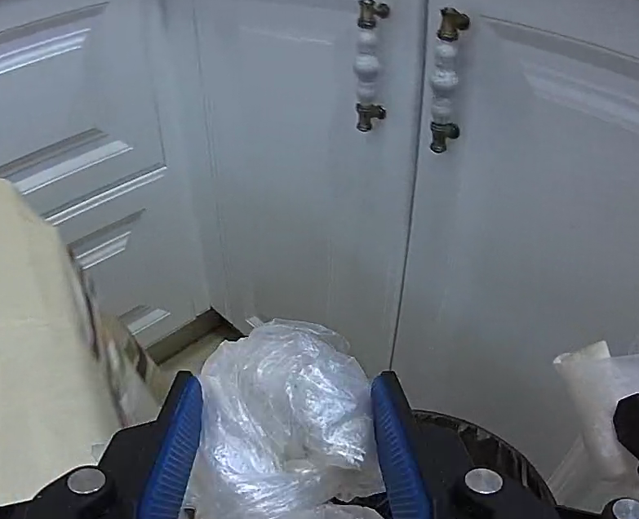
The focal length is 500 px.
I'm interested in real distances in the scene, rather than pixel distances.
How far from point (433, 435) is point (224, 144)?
24.36 inches

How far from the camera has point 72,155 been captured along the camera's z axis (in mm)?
610

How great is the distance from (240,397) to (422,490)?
5.6 centimetres

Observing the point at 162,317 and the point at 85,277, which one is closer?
the point at 85,277

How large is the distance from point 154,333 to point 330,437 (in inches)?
32.08

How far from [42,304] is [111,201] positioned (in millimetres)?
490

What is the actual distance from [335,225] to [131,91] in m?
0.343

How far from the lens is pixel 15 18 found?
46.2 centimetres

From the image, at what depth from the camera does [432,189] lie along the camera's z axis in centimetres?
45.1

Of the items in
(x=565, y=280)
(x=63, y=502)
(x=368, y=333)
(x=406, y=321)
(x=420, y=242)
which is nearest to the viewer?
(x=63, y=502)

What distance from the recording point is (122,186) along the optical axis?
692 mm

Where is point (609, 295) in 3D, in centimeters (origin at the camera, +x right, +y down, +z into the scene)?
(23.7, 2.9, 36.2)

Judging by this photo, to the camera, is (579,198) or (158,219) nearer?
(579,198)

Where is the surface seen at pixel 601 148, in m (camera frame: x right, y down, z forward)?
(0.206, -0.080, 0.319)

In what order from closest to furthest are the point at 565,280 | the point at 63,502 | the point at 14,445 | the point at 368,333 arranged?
the point at 63,502 → the point at 14,445 → the point at 565,280 → the point at 368,333

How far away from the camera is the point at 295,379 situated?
120 millimetres

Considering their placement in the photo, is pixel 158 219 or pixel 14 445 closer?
pixel 14 445

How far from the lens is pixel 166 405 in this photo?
10.2 centimetres

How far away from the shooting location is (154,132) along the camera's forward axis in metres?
0.693

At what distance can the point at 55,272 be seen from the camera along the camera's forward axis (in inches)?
10.60

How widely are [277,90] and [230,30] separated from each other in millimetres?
100

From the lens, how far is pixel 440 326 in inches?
20.55

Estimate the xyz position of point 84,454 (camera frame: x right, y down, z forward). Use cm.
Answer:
(-9.0, 7.6, 17.0)
